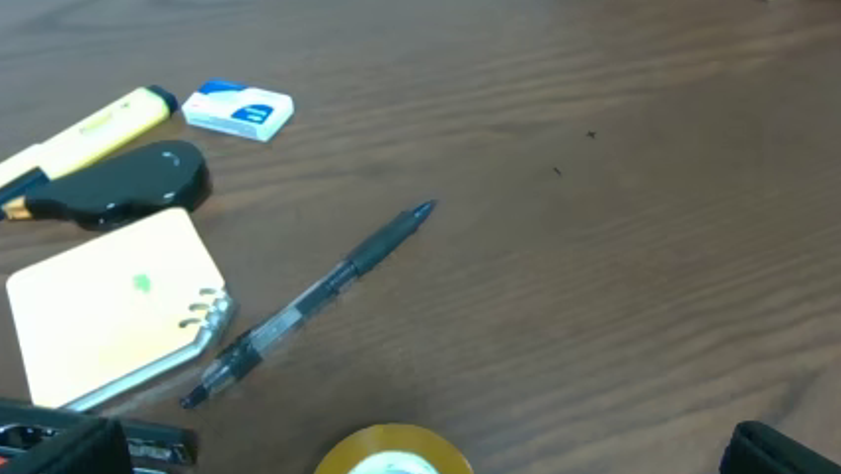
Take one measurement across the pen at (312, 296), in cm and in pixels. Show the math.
True size ≈ 14.5 cm
Edge pixels: (182, 406), (426, 201)
Size in the image = √((426 - 182)² + (406 - 201)²) = 319 px
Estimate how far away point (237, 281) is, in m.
0.289
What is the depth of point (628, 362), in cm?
25.7
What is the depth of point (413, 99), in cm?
38.3
